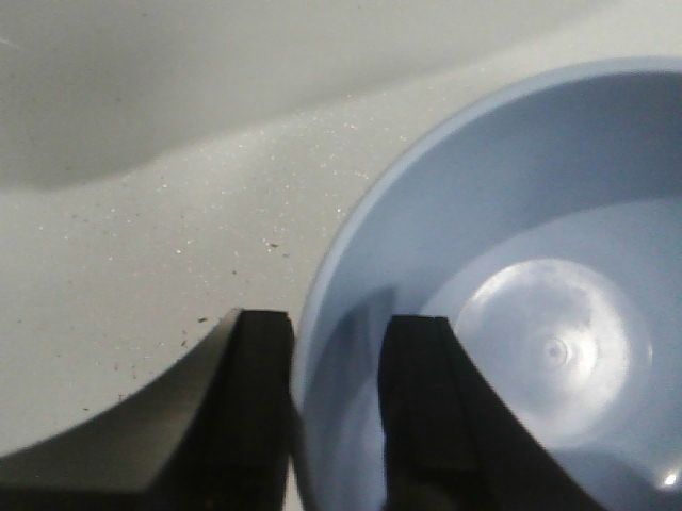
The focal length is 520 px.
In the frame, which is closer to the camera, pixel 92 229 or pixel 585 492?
pixel 585 492

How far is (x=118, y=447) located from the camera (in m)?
0.07

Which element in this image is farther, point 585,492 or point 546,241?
point 546,241

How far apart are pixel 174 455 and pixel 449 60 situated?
0.433 ft

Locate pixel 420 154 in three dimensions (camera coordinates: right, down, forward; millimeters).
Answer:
(16, -16, 109)

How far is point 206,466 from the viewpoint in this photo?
0.07m

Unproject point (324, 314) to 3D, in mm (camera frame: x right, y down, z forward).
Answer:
(-4, 17, 106)

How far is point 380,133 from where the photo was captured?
0.16 meters

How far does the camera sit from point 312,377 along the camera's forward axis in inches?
4.02

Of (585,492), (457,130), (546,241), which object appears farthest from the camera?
(546,241)

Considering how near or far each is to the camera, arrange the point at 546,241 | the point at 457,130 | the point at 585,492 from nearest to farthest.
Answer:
the point at 585,492 < the point at 457,130 < the point at 546,241

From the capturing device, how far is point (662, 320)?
0.483 feet

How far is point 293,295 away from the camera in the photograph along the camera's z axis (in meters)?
0.16

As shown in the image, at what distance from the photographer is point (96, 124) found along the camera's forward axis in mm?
163

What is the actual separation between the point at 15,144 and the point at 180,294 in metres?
0.07

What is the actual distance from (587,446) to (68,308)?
6.29 inches

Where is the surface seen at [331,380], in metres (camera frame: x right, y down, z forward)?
(-0.002, 0.032, 0.112)

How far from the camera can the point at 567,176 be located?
132 millimetres

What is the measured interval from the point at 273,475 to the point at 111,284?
0.364 feet

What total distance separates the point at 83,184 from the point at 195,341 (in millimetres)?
60

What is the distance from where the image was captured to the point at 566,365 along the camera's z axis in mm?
151

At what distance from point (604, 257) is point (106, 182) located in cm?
14.9

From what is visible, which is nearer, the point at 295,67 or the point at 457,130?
the point at 457,130
